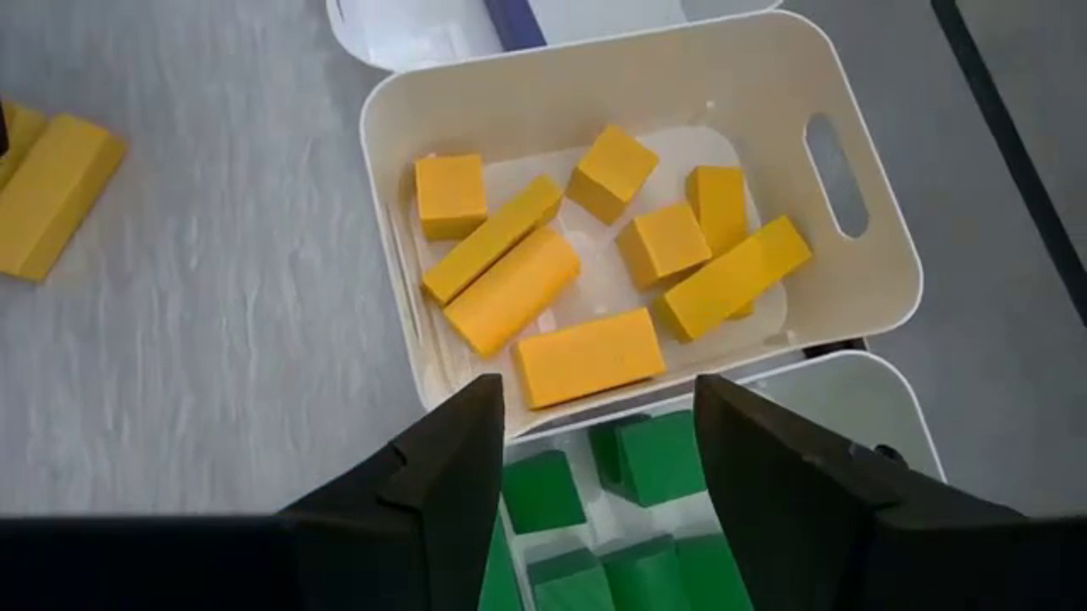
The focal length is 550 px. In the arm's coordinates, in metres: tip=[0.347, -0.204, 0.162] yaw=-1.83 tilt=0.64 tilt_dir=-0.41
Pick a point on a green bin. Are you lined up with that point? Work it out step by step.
Green bin: pixel (884, 416)
Where the gripper would land if lowered straight down: (544, 423)
Offset right in the picture: about 0.135 m
Offset up in the picture: about 0.004 m
Picture right, in the arm's axes = (cos(yaw), sin(yaw)) = (cos(-1.83), sin(-1.83)) = (-0.256, -0.967)
Picture up, in the arm's axes = (-sin(yaw), cos(yaw)) = (0.967, -0.256)
Move = offset right * picture right + offset up * picture up = 0.135 * (-0.256, -0.967) + 0.004 * (0.967, -0.256) = (-0.031, -0.132) m
Goal = tip + move = (0.347, -0.204) + (-0.031, -0.132) = (0.316, -0.336) m
Length of the move = sqrt((-0.031)^2 + (-0.132)^2) = 0.136 m
Lined up (within 0.02 m)? 0.136 >= 0.02, so no
